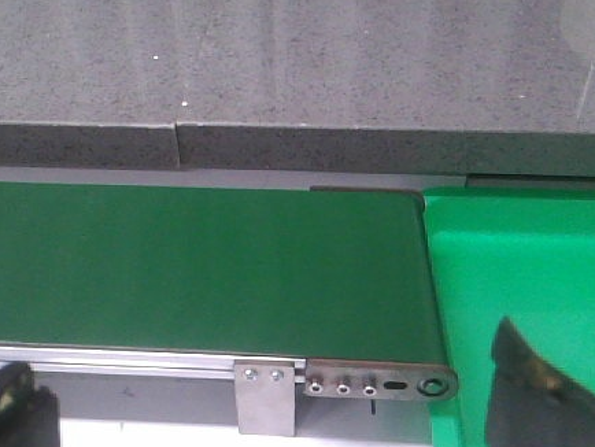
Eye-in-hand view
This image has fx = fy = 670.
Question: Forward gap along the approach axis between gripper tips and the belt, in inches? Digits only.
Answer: 11.4

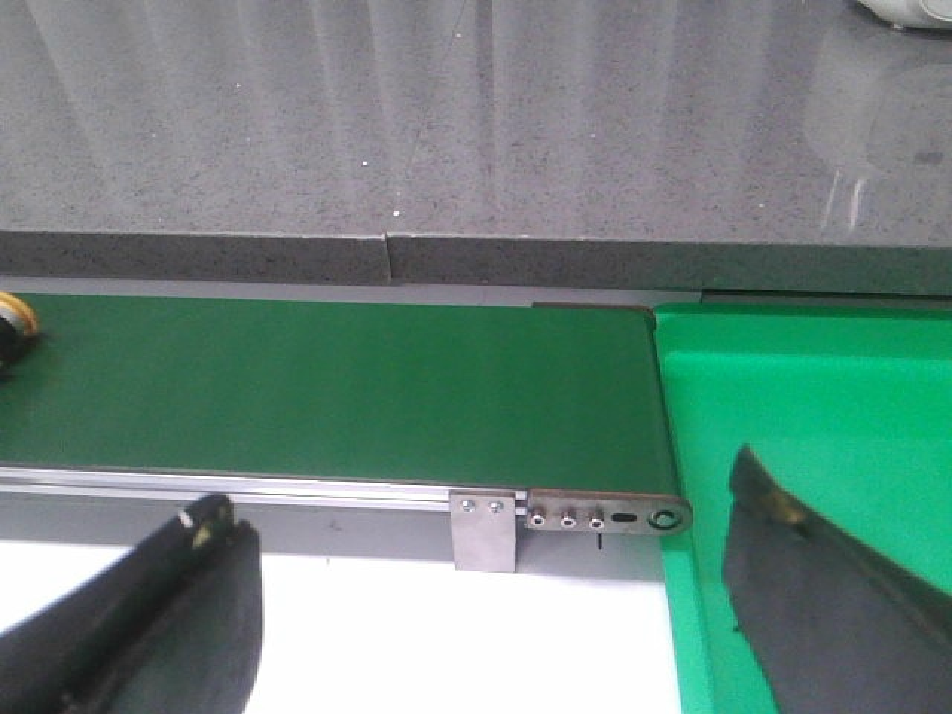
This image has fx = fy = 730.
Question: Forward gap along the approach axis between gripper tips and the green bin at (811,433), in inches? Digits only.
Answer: 13.0

